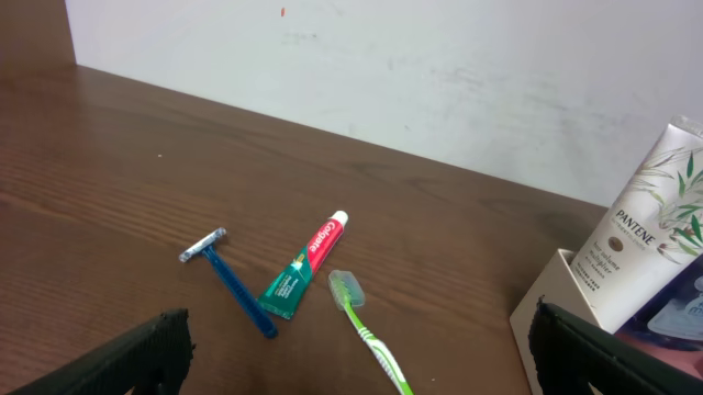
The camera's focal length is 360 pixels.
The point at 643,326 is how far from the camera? The point at 643,326 sits about 26 centimeters away.
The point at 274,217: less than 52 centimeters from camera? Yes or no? yes
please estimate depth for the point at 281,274 Estimated at 31 centimeters.
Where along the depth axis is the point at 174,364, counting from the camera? Maybe 9 centimeters.
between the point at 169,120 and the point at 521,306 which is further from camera My answer is the point at 169,120.
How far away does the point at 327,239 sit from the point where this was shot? 35 centimeters, roughly.
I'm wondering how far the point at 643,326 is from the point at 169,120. Estimated: 59 centimeters.
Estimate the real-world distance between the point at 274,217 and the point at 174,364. About 31 centimeters, straight-line.
